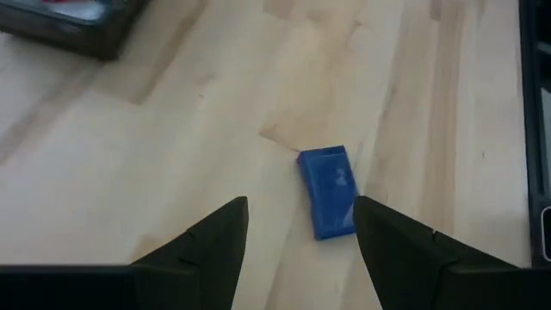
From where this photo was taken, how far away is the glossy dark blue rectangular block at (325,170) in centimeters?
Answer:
about 19.8 cm
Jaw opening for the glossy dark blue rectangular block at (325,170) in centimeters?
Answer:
about 3.4 cm
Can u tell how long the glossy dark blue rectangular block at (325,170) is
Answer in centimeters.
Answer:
about 6.1 cm
